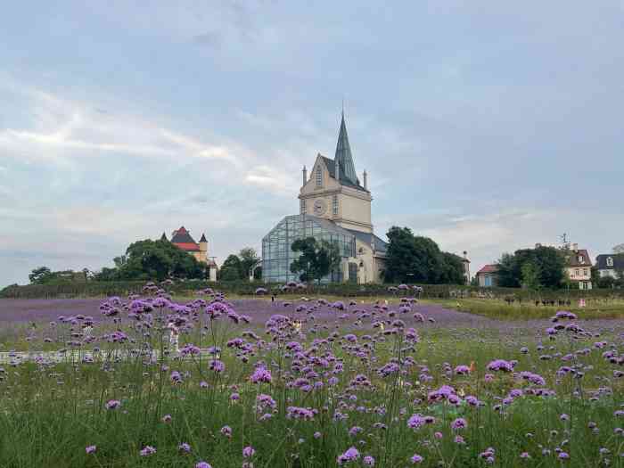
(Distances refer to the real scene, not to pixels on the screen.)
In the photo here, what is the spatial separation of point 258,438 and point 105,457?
3.70 ft

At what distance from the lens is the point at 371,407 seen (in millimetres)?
5035

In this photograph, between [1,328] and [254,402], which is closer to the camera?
[254,402]

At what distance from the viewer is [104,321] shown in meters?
18.8

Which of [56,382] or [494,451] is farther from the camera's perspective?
[56,382]

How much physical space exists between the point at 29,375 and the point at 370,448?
4.73 metres

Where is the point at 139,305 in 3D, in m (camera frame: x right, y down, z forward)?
(-1.28, 0.53, 4.51)

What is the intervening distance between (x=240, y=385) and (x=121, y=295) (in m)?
38.1

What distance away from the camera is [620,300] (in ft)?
161

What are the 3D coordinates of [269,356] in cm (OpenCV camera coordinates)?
(-44, 126, 627)

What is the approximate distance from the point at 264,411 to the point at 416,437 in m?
1.28

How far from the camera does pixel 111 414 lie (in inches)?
191

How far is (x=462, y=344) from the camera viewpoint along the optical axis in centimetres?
1434

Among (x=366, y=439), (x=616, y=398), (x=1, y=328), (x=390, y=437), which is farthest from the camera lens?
(x=1, y=328)

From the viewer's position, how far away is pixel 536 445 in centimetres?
491

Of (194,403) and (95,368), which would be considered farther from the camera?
(95,368)

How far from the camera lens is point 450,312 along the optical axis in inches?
1241

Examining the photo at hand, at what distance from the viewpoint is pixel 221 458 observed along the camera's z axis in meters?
3.85

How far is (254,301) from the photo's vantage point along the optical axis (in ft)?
123

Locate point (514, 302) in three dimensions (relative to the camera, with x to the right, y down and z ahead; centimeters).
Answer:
(1649, 558, 4934)

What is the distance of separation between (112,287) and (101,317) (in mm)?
25909

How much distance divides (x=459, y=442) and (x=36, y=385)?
490 cm

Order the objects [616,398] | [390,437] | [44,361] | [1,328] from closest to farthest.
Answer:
[390,437] → [616,398] → [44,361] → [1,328]
